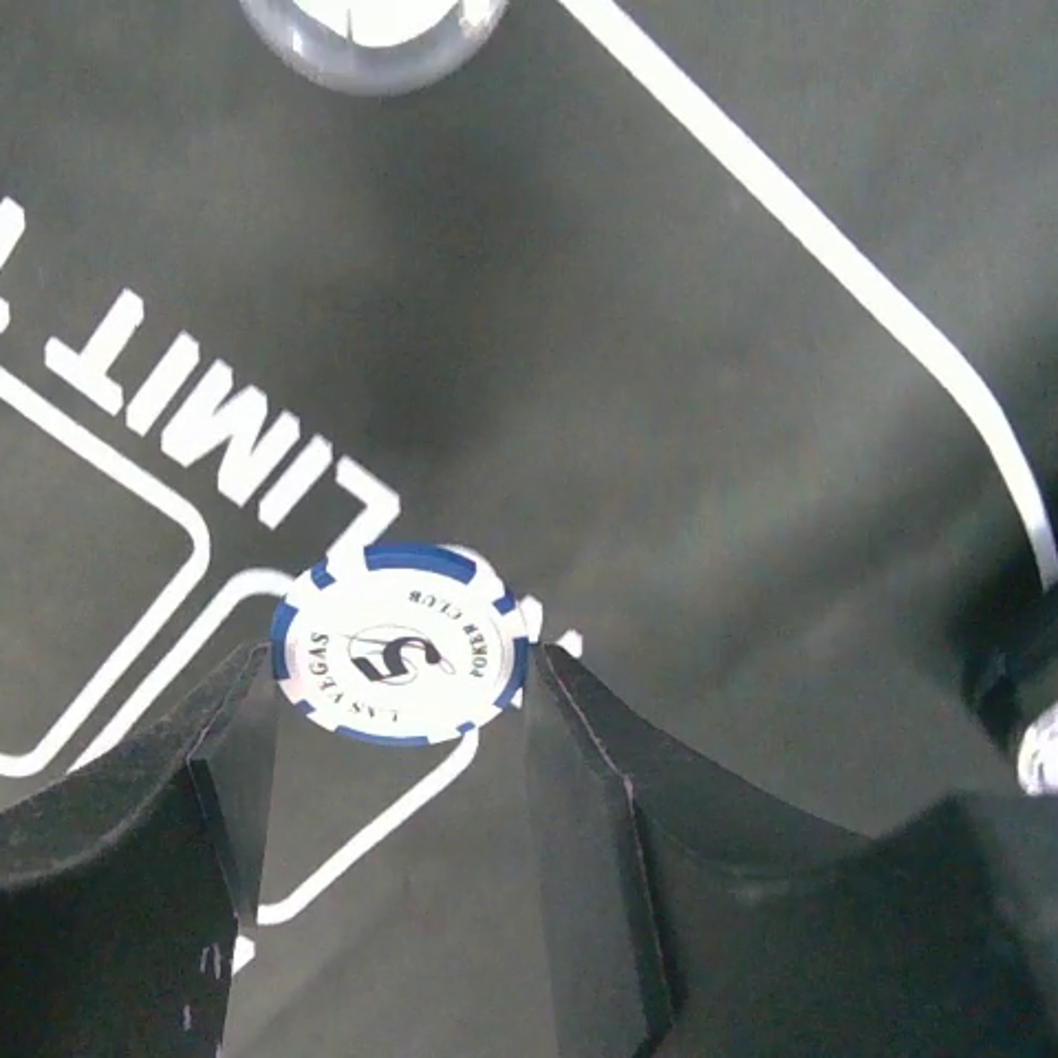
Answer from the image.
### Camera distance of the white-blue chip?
Roughly 14.7 centimeters

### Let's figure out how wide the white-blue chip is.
Roughly 4.0 centimeters

